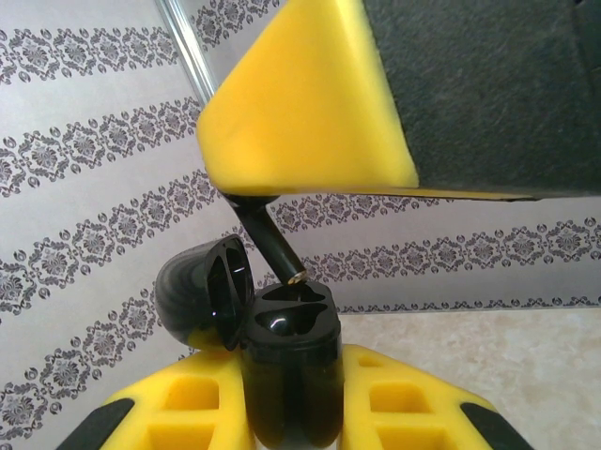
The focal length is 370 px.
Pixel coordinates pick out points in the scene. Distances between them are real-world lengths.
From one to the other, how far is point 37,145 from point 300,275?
560 mm

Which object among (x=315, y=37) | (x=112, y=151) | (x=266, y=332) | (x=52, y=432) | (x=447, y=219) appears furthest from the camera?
(x=447, y=219)

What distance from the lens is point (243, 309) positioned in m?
0.084

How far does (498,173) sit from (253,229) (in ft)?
0.150

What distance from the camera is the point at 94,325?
1.702 feet

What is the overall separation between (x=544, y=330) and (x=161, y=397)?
0.589 meters

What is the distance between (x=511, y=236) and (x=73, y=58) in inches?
29.09

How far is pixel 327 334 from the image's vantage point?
0.070 meters

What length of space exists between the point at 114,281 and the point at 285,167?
56.8 centimetres

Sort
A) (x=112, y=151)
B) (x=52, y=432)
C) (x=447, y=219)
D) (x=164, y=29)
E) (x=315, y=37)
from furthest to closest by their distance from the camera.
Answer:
(x=164, y=29) → (x=447, y=219) → (x=112, y=151) → (x=52, y=432) → (x=315, y=37)

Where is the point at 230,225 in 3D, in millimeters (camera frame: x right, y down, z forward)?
(-131, -5, 762)

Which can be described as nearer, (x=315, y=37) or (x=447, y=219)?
(x=315, y=37)

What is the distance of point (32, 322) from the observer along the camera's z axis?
46.0cm

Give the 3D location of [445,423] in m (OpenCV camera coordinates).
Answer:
(0.025, 0.032, 0.061)

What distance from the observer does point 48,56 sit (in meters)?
0.526

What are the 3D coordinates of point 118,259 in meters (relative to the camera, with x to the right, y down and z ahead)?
(-0.269, 0.048, 0.563)

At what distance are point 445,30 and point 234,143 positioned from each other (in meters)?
0.037

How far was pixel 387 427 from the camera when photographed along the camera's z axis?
0.199 feet

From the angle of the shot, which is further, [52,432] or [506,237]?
[506,237]

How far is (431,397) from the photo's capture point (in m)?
0.067

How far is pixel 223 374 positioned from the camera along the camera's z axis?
7.6cm

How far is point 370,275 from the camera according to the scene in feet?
2.499

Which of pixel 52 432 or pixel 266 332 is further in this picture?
pixel 52 432
